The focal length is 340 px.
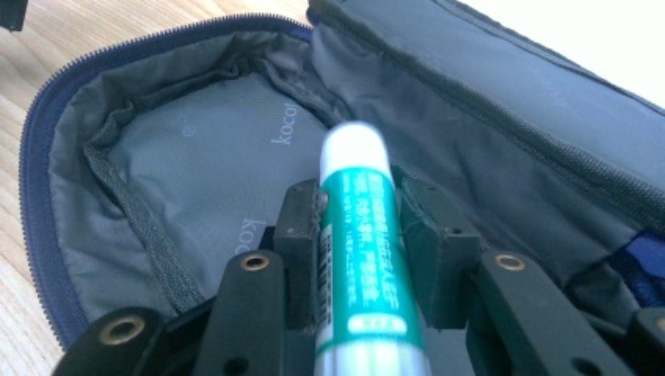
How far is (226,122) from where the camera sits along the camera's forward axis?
0.162 metres

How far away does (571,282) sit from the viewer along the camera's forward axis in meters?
0.112

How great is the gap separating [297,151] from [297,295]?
0.089 meters

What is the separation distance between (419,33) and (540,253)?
109 mm

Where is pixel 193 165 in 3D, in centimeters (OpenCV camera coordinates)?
(-6.0, -1.0, 14.8)

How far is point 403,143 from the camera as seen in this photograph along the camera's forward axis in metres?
0.149

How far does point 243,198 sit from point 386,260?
0.259ft

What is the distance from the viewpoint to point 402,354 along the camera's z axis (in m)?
0.067

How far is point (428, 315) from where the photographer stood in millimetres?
76

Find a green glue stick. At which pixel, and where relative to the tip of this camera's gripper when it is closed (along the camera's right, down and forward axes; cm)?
(356, 204), offset (-0.2, -0.2, -2.1)

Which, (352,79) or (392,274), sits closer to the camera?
(392,274)

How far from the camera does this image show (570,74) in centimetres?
16.1

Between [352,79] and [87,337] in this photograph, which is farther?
[352,79]

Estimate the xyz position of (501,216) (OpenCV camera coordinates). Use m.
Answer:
(0.063, 0.011, 0.126)

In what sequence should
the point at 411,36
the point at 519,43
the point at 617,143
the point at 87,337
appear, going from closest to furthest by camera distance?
the point at 87,337 → the point at 617,143 → the point at 411,36 → the point at 519,43

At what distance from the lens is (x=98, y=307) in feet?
0.323

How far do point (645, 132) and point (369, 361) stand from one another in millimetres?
137

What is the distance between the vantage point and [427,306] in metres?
0.076
